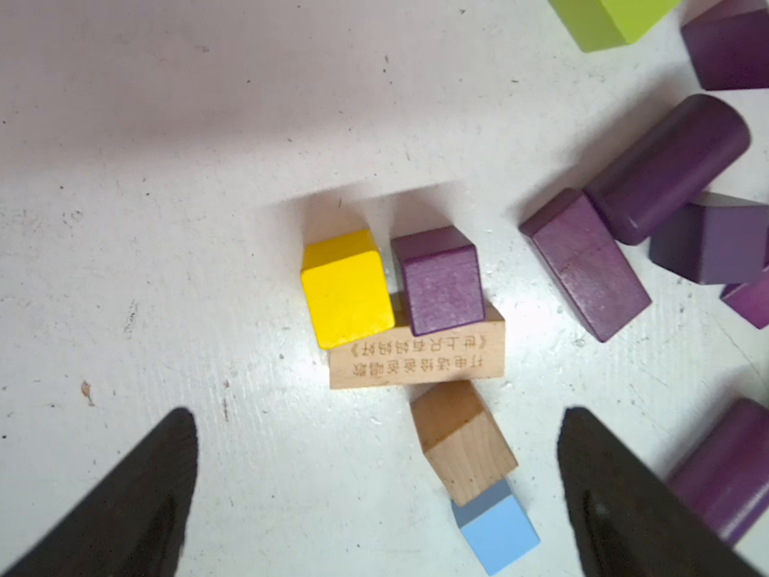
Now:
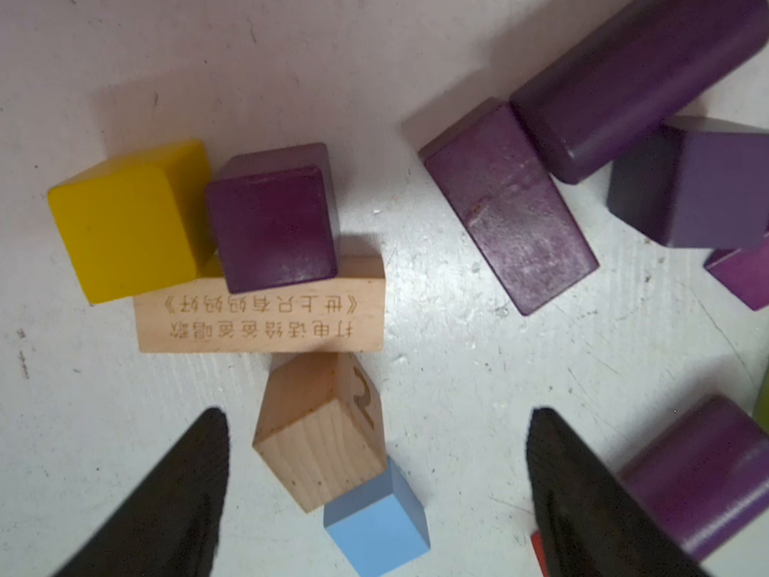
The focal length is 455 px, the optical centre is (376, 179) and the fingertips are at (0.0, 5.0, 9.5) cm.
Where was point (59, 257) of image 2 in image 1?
[261, 320]
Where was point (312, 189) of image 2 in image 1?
[472, 257]
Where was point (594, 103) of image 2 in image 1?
[646, 192]
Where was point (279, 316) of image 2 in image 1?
[431, 354]
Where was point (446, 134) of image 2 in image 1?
[540, 215]
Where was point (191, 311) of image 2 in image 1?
[369, 354]
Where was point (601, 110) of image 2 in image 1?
[651, 196]
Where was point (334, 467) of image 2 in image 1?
[482, 466]
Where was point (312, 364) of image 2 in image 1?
[452, 389]
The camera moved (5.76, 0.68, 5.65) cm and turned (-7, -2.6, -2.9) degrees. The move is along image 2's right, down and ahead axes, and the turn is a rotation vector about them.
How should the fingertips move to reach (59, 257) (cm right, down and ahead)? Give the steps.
In image 1: (261, 320)
Lens distortion: small
Without the rotation = (261, 320) rotated by (7, 2.6, 2.9) degrees = (280, 255)
Parallax in x = 280 − 59 = 221 px
Pixels from centre = 280 − 376 = -96 px
Depth = (focal length × move right − pixels from centre × move ahead) ÷ parallax = (455 × 5.76 − (-96) × 5.65) ÷ 221 = (2620.8 − (-542.4)) ÷ 221 = 3163.2 ÷ 221 = 14.3 cm
Right of the camera ≈ -10.0 cm
Down from the camera ≈ 2.3 cm
Offset = (right, down, depth) − fingertips = (-10.0, 2.3, 14.3) − (0.0, 5.0, 9.5) = (-10.0, -2.7, 4.8) cm
Would the fingertips close on that exact spot? no
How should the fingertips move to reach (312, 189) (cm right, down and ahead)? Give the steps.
In image 1: (472, 257)
Lens distortion: small
Without the rotation = (472, 257) rotated by (7, 2.6, 2.9) degrees = (490, 206)
Parallax in x = 490 − 312 = 178 px
Pixels from centre = 490 − 376 = 114 px
Depth = (focal length × move right − pixels from centre × move ahead) ÷ parallax = (455 × 5.76 − 114 × 5.65) ÷ 178 = (2620.8 − 644.1) ÷ 178 = 1976.7 ÷ 178 = 11.1 cm
Right of the camera = (x − centre x) × depth ÷ focal length = (312 − 376) × 11.1 ÷ 455 = -1.6 cm
Down from the camera = (y − centre y) × depth ÷ focal length = (189 − 179) × 11.1 ÷ 455 = 0.2 cm
Offset = (right, down, depth) − fingertips = (-1.6, 0.2, 11.1) − (0.0, 5.0, 9.5) = (-1.6, -4.8, 1.6) cm
Would the fingertips close on that exact spot? no
